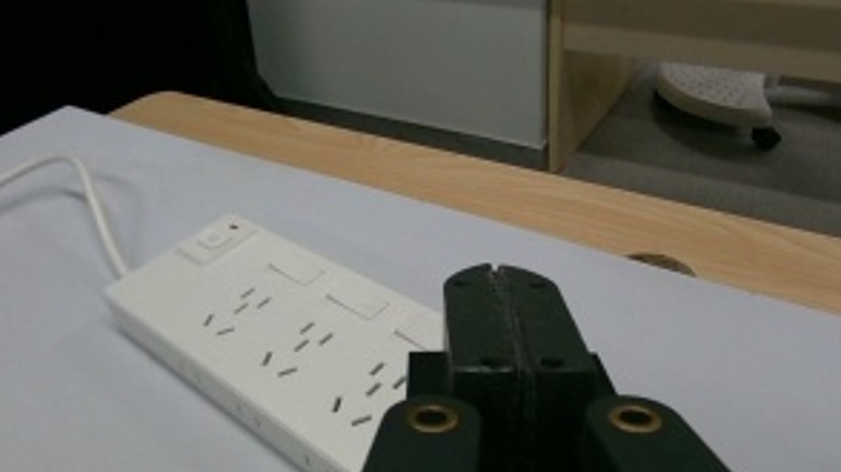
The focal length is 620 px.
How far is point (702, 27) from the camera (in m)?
1.245
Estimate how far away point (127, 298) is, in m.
0.312
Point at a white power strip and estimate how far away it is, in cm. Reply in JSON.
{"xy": [287, 336], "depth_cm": 28.0}
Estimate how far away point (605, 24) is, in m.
1.331
